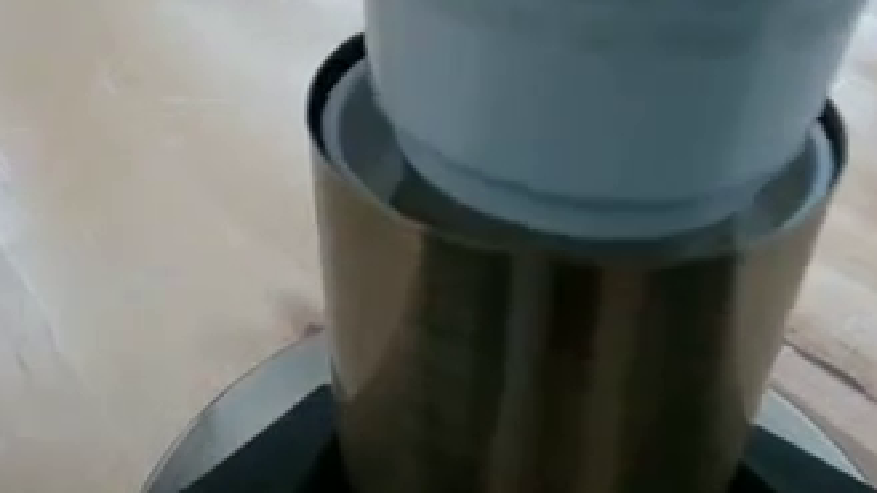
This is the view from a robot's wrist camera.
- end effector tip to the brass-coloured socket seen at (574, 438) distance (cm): 4.7
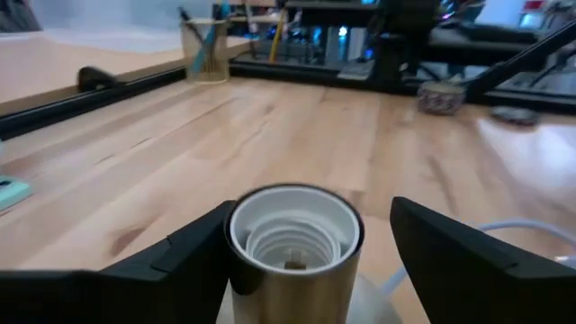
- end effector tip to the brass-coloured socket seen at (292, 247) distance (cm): 1.7
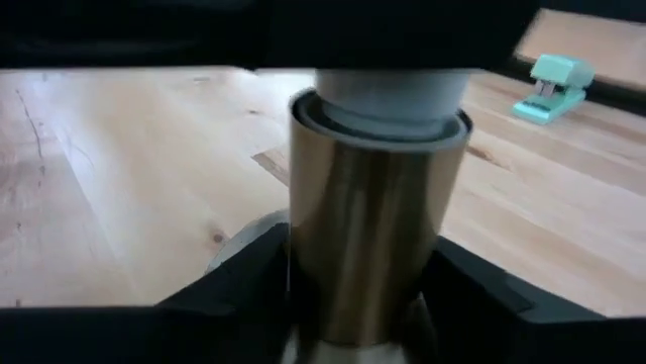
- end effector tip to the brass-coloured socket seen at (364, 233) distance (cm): 3.9
